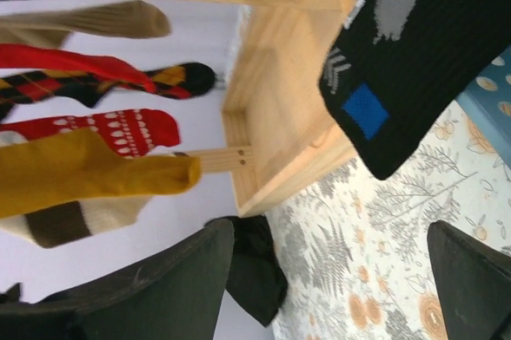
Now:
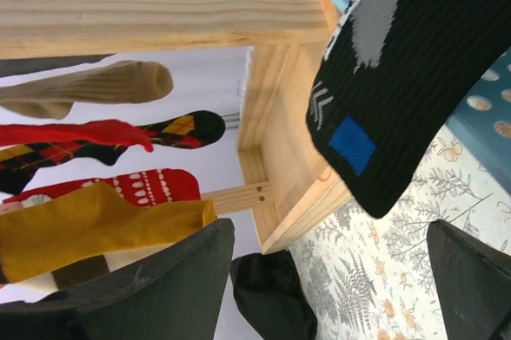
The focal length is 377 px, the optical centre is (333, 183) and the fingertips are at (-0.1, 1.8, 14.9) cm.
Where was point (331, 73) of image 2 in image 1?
[350, 41]
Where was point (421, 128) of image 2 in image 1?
[433, 101]
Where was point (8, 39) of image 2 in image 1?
out of view
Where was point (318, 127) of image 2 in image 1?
[332, 91]
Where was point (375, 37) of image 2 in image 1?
[398, 13]
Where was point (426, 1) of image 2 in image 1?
out of view
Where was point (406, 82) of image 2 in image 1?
[424, 58]
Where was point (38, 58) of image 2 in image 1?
out of view
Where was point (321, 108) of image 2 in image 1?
[337, 74]
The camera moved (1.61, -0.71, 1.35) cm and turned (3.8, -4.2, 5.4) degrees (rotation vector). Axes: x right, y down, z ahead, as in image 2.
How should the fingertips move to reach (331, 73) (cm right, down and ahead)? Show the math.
Same point in image 1: (350, 41)
Lens distortion: small
Corrected for the turn = (350, 41) rotated by (-3.8, 4.2, -5.4) degrees = (365, 66)
Disparity in x = 365 − 331 = 34 px
Pixels from centre = 365 − 333 = 32 px
Depth = (focal length × move right − pixels from centre × move ahead) ÷ disparity = (377 × 1.61 − 32 × 1.35) ÷ 34 = (606.97 − 43.2) ÷ 34 = 563.77 ÷ 34 = 16.6 cm
Right of the camera = (x − centre x) × depth ÷ focal length = (331 − 333) × 16.6 ÷ 377 = -0.1 cm
Down from the camera = (y − centre y) × depth ÷ focal length = (73 − 183) × 16.6 ÷ 377 = -4.8 cm
From the fingertips = (right, down, depth) − fingertips = (-0.1, -4.8, 16.6) − (-0.1, 1.8, 14.9) = (0.0, -6.6, 1.7) cm
Between the fingers? no
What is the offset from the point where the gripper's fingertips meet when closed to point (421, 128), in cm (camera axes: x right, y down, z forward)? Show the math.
Same point in image 1: (433, 101)
Lens distortion: small
Corrected for the turn = (433, 101) rotated by (-3.8, 4.2, -5.4) degrees = (455, 115)
Disparity in x = 455 − 421 = 34 px
Pixels from centre = 455 − 333 = 122 px
Depth = (focal length × move right − pixels from centre × move ahead) ÷ disparity = (377 × 1.61 − 122 × 1.35) ÷ 34 = (606.97 − 164.7) ÷ 34 = 442.27 ÷ 34 = 13.0 cm
Right of the camera = (x − centre x) × depth ÷ focal length = (421 − 333) × 13.0 ÷ 377 = 3.0 cm
Down from the camera = (y − centre y) × depth ÷ focal length = (128 − 183) × 13.0 ÷ 377 = -1.9 cm
From the fingertips = (right, down, depth) − fingertips = (3.0, -1.9, 13.0) − (-0.1, 1.8, 14.9) = (3.1, -3.7, -1.9) cm
Between the fingers? no
